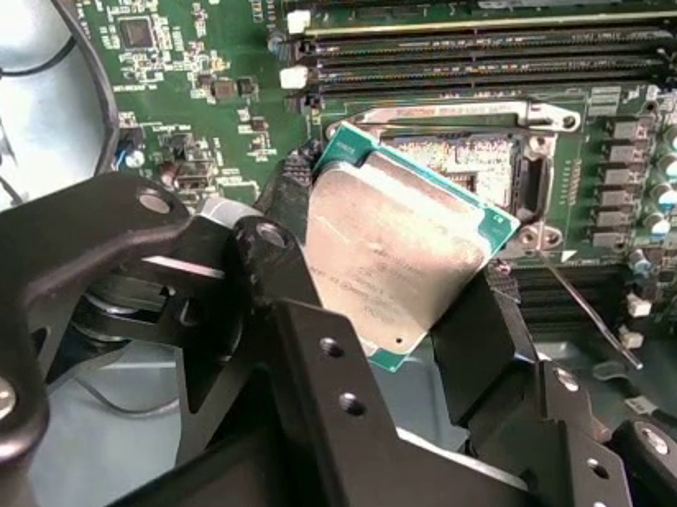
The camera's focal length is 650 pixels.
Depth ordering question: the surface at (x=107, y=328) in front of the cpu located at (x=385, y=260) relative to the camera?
Yes.
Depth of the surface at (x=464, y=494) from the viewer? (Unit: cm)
8.2
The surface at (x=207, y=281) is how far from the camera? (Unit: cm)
11.2
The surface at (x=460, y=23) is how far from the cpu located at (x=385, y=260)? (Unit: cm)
13.3
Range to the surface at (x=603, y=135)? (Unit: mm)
269
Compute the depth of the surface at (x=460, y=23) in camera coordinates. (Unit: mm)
242
